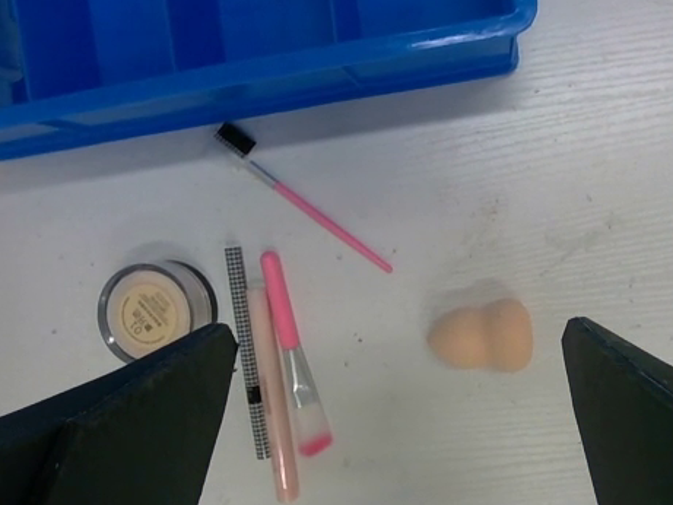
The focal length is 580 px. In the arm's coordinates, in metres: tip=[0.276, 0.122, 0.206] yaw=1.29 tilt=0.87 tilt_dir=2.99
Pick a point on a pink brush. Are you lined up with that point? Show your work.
Pink brush: pixel (313, 431)
Where the gripper would land if lowered straight down: (458, 284)
Gap right in the image ≈ -0.087 m
Gap up in the image ≈ -0.089 m
Image right, in the arm's axes = (cos(yaw), sin(yaw)) = (cos(1.29), sin(1.29)) = (0.277, 0.961)
Image up, in the arm's axes = (-sin(yaw), cos(yaw)) = (-0.961, 0.277)
Move = gap right × image right + gap up × image up = -0.087 × (0.277, 0.961) + (-0.089) × (-0.961, 0.277) = (0.061, -0.108) m
Goal = tip + move = (0.276, 0.122) + (0.061, -0.108) = (0.337, 0.014) m
Distance to move = √(0.061² + (-0.108)²) = 0.124 m
Lined up (within 0.02 m)? 0.124 ≥ 0.02, so no
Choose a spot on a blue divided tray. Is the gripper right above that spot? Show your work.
Blue divided tray: pixel (170, 15)
Where the gripper would land if lowered straight down: (458, 284)
Gap right in the image ≈ -0.134 m
Gap up in the image ≈ 0.135 m
Image right, in the arm's axes = (cos(yaw), sin(yaw)) = (cos(1.29), sin(1.29)) = (0.277, 0.961)
Image up, in the arm's axes = (-sin(yaw), cos(yaw)) = (-0.961, 0.277)
Move = gap right × image right + gap up × image up = -0.134 × (0.277, 0.961) + 0.135 × (-0.961, 0.277) = (-0.167, -0.091) m
Goal = tip + move = (0.276, 0.122) + (-0.167, -0.091) = (0.109, 0.031) m
Distance to move = √((-0.167)² + (-0.091)²) = 0.190 m
Lined up (within 0.02 m)? 0.190 ≥ 0.02, so no
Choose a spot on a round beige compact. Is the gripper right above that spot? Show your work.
Round beige compact: pixel (154, 302)
Where the gripper would land if lowered straight down: (458, 284)
Gap right in the image ≈ -0.172 m
Gap up in the image ≈ -0.010 m
Image right, in the arm's axes = (cos(yaw), sin(yaw)) = (cos(1.29), sin(1.29)) = (0.277, 0.961)
Image up, in the arm's axes = (-sin(yaw), cos(yaw)) = (-0.961, 0.277)
Move = gap right × image right + gap up × image up = -0.172 × (0.277, 0.961) + (-0.010) × (-0.961, 0.277) = (-0.038, -0.168) m
Goal = tip + move = (0.276, 0.122) + (-0.038, -0.168) = (0.238, -0.046) m
Distance to move = √((-0.038)² + (-0.168)²) = 0.172 m
Lined up (within 0.02 m)? 0.172 ≥ 0.02, so no
